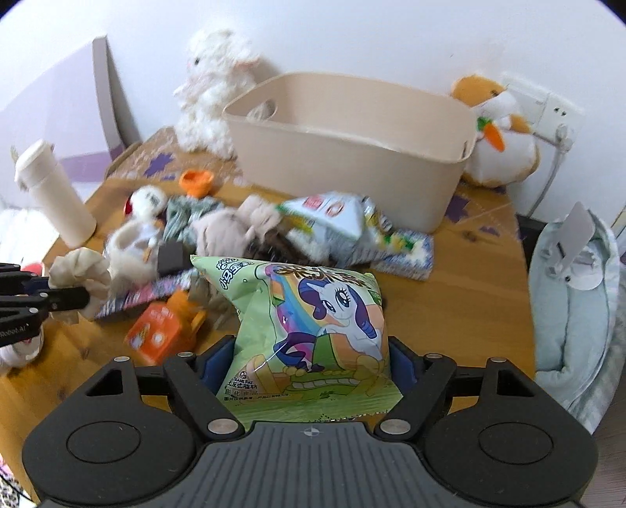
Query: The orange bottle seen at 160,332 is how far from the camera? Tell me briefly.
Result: The orange bottle seen at 160,332 appears at a camera distance of 23.5 centimetres.
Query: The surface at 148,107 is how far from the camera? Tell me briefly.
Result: The surface at 148,107 appears at a camera distance of 53.1 centimetres.
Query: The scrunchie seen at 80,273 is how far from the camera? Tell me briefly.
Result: The scrunchie seen at 80,273 appears at a camera distance of 19.6 centimetres.
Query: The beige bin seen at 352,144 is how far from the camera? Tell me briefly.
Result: The beige bin seen at 352,144 appears at a camera distance of 25.1 centimetres.
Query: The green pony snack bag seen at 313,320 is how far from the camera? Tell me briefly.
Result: The green pony snack bag seen at 313,320 appears at a camera distance of 11.3 centimetres.
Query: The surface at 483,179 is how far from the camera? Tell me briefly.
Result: The surface at 483,179 appears at a camera distance of 35.9 centimetres.
